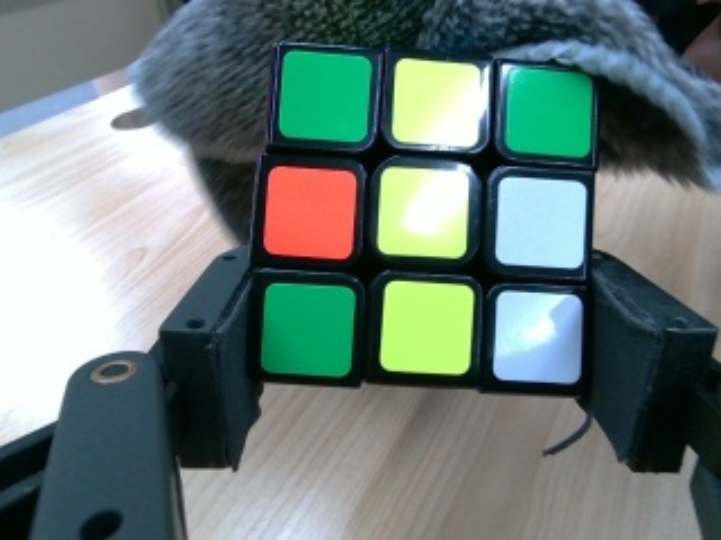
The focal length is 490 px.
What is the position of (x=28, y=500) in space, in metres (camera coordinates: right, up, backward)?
(-0.041, -0.029, -0.060)

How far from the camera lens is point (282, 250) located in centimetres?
8.6

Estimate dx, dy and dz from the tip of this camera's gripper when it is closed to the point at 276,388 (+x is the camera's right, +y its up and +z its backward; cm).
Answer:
(-4.4, -4.1, -8.9)

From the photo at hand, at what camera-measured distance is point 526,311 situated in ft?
0.277

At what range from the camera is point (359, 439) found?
181 millimetres

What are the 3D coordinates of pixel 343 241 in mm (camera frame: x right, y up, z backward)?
(-3, 5, -86)

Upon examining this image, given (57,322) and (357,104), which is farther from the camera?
(57,322)

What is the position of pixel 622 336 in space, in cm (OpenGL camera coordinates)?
(4.1, -1.0, -7.7)

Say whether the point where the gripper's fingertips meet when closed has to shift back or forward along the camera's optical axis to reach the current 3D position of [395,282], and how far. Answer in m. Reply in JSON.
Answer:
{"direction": "back", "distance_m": 0.029}

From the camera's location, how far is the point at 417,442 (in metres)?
0.179

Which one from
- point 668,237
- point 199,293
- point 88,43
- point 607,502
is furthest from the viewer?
point 88,43

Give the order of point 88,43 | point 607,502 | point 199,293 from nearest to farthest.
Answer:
point 199,293
point 607,502
point 88,43

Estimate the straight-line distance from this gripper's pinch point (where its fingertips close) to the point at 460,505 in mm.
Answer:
88

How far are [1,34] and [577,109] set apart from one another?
1.721m

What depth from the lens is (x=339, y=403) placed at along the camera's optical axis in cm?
19.4

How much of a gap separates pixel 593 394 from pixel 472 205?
4.0 centimetres

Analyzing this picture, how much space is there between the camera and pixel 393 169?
0.086 meters

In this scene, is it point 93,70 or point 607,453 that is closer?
point 607,453

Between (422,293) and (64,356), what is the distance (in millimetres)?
203

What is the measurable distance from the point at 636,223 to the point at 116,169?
13.77 inches

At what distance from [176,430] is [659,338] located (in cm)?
7.0

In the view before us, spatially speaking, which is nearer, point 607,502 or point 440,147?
point 440,147

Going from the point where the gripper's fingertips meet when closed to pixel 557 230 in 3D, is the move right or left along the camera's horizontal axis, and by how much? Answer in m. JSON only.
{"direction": "right", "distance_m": 0.025}

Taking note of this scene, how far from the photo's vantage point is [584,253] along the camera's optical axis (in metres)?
0.086

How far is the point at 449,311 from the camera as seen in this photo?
0.084 m

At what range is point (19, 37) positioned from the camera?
53.74 inches

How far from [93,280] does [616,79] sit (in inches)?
10.21
